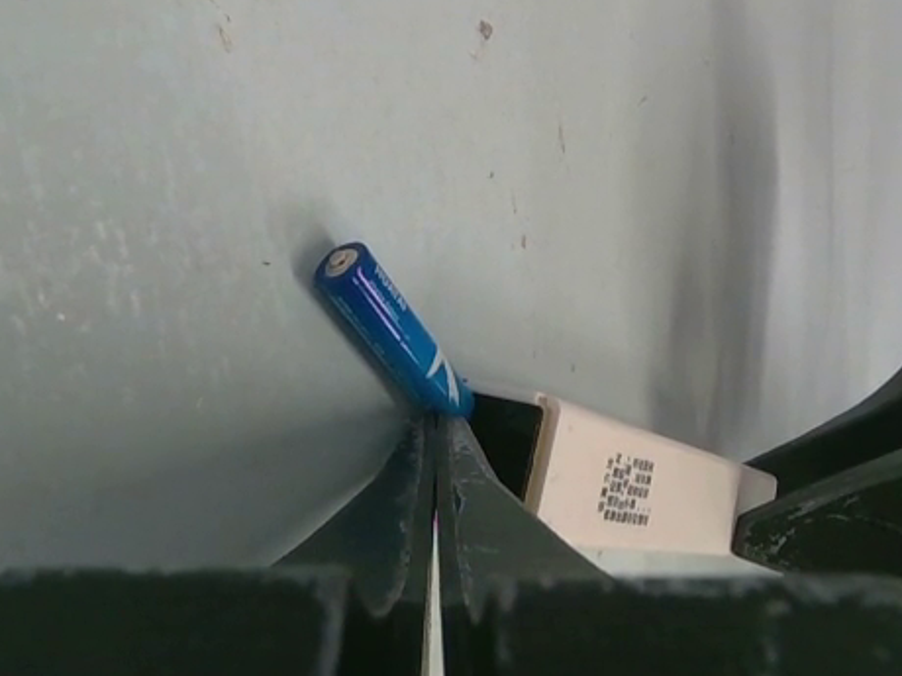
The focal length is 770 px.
I'd like to know the width of the blue battery. Answer in cm. No need to be exact. Answer in a sentence.

The blue battery has a width of 1 cm.

Say the depth of the blue battery. Answer in cm. No need to be exact. Answer in a sentence.

The camera sees the blue battery at a depth of 13 cm.

